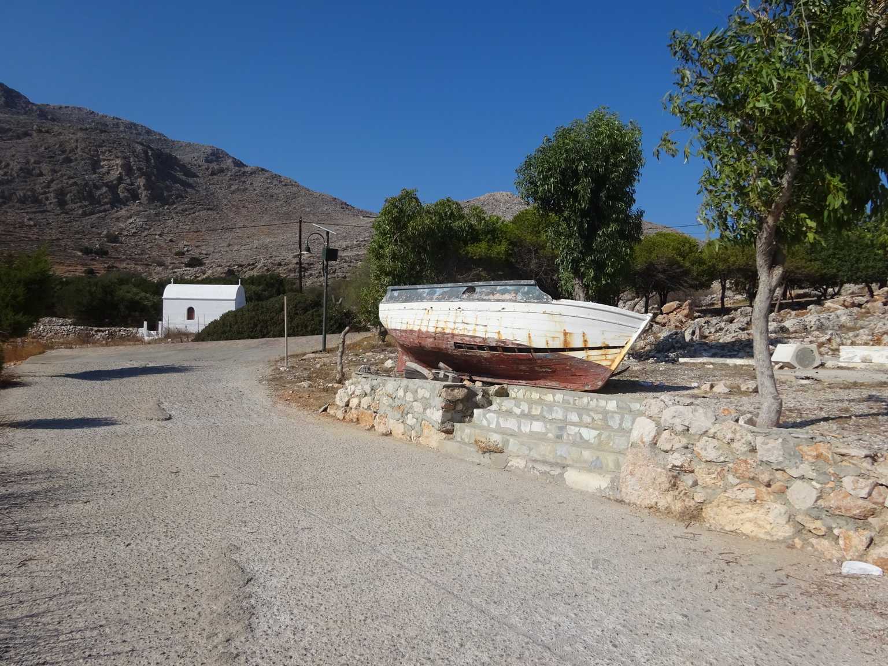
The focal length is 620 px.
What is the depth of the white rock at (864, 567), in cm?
388.9
